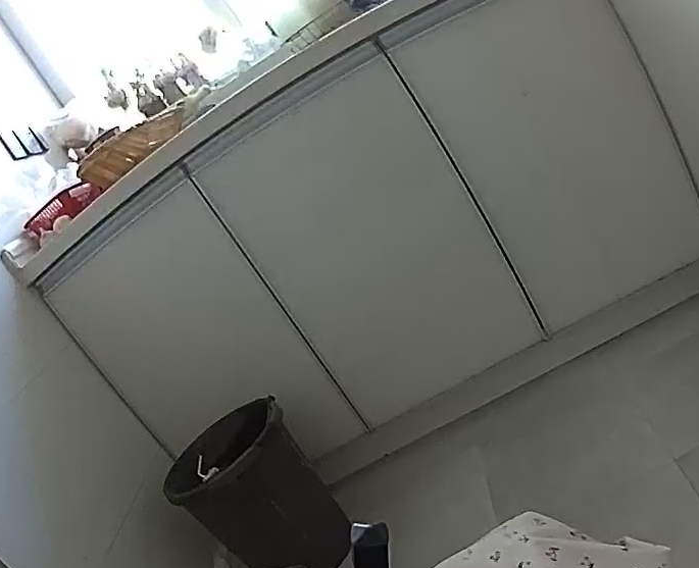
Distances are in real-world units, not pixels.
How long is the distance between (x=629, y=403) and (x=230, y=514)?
2.332ft

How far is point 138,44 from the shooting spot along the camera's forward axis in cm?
164.8

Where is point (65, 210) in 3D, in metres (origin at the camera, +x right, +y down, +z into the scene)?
(-0.578, -0.178, 1.208)

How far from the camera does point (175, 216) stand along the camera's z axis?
3.675 ft

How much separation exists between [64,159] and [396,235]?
99.9cm

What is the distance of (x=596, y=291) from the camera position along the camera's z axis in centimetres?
115.0

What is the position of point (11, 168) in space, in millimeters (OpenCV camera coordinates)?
(-776, -312, 1313)

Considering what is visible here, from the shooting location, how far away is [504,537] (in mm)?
522

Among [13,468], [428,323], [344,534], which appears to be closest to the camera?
[13,468]

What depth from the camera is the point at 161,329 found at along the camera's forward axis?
1.187m

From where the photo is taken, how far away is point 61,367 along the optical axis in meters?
1.120

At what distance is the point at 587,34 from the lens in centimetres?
100.0

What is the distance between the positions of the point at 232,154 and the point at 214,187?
66 mm

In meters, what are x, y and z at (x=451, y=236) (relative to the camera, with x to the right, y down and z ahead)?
(0.180, -0.089, 1.123)

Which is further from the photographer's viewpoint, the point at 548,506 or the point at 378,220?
the point at 378,220

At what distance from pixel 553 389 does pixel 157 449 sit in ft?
2.680

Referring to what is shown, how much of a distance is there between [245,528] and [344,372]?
36.3cm

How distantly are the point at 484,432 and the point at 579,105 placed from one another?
647 millimetres

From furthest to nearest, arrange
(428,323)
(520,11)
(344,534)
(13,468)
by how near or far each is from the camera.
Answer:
(428,323) → (344,534) → (520,11) → (13,468)

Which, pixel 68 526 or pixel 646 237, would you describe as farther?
pixel 646 237

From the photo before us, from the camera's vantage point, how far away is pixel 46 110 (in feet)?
5.306

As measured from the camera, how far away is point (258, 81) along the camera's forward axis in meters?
1.039

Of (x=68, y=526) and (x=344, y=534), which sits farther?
(x=344, y=534)
